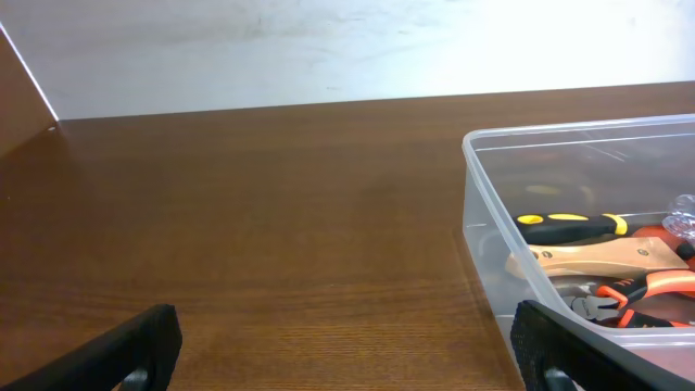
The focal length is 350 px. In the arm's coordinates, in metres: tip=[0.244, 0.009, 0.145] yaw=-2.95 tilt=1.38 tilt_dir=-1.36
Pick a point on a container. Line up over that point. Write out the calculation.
Container: at (592, 168)
Spot straight below the gripper: below the image
Gap right in the image ≈ 0.218 m
Gap up in the image ≈ 0.220 m
Image right, in the arm's axes = (cos(yaw), sin(yaw)) = (cos(-2.95), sin(-2.95)) = (-0.982, -0.190)
Image up, in the arm's axes = (-sin(yaw), cos(yaw)) = (0.190, -0.982)
Move = gap right · image right + gap up · image up = 0.218 · (-0.982, -0.190) + 0.220 · (0.190, -0.982) = (-0.172, -0.257) m
Target = tip + move = (0.244, 0.009) + (-0.172, -0.257) = (0.072, -0.248) m
Length of the move = √((-0.172)² + (-0.257)²) = 0.309 m
Lined up before the move (within 0.02 m)? 0.309 ≥ 0.02, so no
